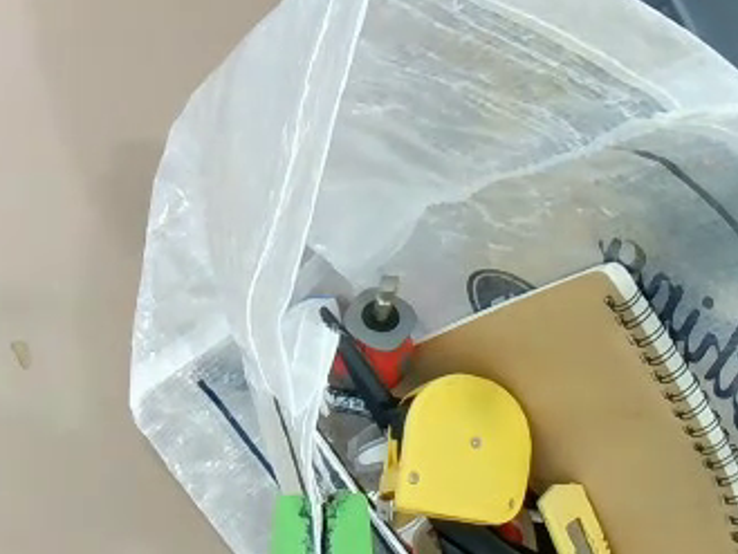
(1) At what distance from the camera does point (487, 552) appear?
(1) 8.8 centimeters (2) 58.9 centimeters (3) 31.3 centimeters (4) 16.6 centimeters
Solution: (3) 31.3 centimeters
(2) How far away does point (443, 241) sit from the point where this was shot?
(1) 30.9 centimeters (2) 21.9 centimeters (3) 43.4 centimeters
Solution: (1) 30.9 centimeters
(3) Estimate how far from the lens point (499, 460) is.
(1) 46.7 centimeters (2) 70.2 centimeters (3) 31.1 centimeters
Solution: (3) 31.1 centimeters
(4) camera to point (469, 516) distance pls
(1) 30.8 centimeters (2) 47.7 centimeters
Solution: (1) 30.8 centimeters
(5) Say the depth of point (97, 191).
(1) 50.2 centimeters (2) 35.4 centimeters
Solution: (2) 35.4 centimeters
